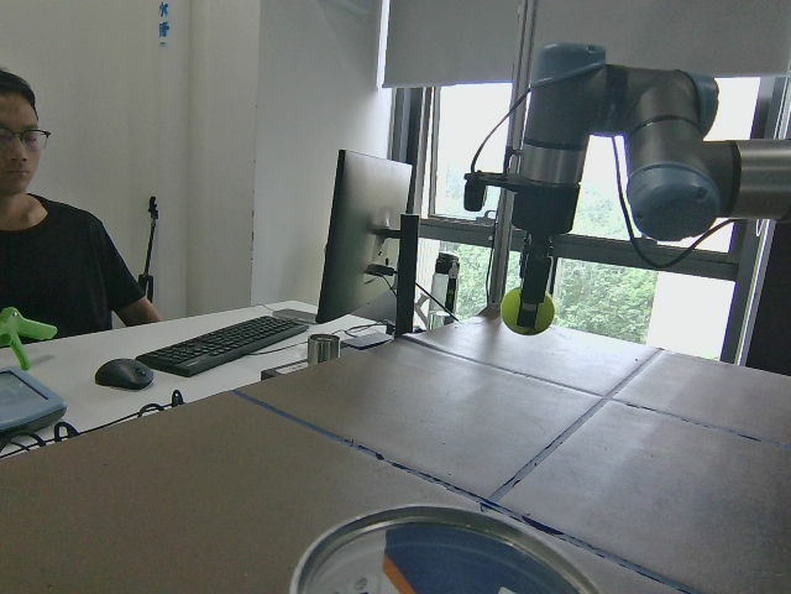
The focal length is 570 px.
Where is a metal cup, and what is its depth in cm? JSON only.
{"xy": [323, 345], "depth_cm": 100.1}
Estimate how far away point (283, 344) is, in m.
1.363
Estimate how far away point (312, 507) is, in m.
0.532
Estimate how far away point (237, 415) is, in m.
0.721
